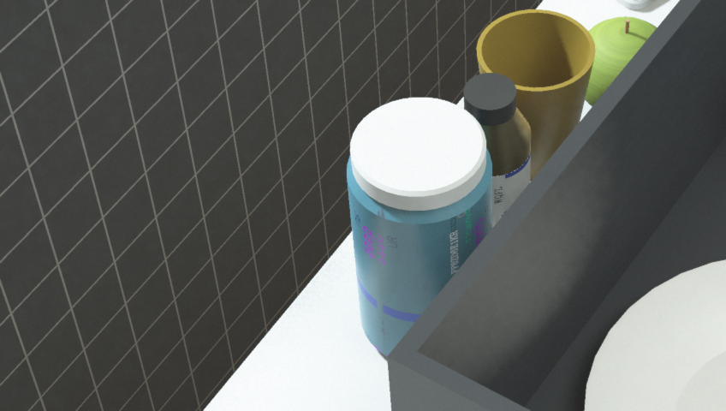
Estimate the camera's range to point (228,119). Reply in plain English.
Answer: The camera is 151.7 cm from point (228,119).
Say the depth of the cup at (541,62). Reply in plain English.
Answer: 106.0 cm.
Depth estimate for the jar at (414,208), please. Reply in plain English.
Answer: 87.1 cm, roughly.
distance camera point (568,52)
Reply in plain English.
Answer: Looks like 104.4 cm.
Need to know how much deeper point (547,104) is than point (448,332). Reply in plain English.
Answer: Around 20.4 cm deeper.
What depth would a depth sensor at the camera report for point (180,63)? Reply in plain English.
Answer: The depth is 141.1 cm.
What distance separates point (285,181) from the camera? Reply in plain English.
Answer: Maybe 166.3 cm.
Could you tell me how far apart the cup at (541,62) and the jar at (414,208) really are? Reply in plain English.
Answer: About 22.7 cm, straight-line.
